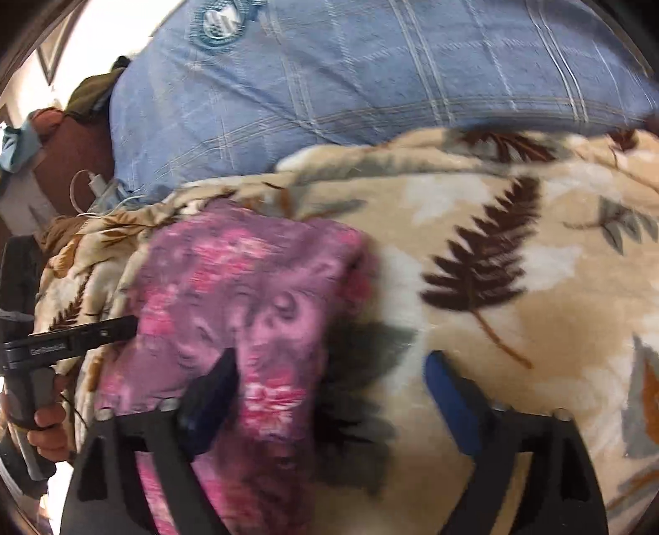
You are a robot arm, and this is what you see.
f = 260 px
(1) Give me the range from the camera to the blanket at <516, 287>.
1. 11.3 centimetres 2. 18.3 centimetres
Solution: 1
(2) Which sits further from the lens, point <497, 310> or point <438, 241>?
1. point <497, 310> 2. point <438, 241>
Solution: 2
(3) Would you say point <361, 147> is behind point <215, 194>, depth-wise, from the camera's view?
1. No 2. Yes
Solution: 1
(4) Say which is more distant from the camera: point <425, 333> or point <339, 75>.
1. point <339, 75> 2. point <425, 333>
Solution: 1
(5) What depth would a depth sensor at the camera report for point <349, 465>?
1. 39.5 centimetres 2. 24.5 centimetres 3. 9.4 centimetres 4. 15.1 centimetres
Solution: 3
